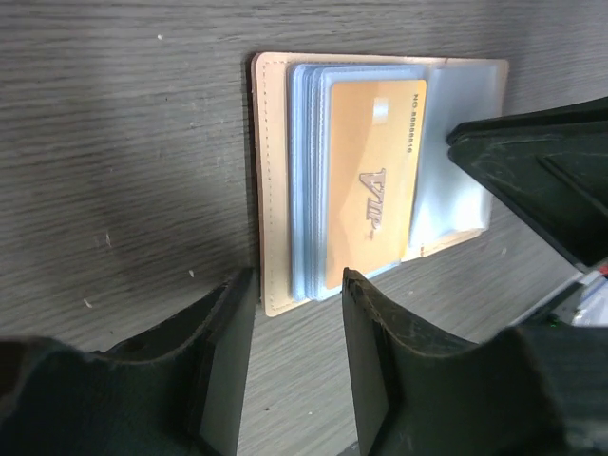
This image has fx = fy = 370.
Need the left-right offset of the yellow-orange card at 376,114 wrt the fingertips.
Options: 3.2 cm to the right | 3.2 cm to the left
3.2 cm to the right
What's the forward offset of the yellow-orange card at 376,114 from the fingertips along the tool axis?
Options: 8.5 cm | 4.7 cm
4.7 cm
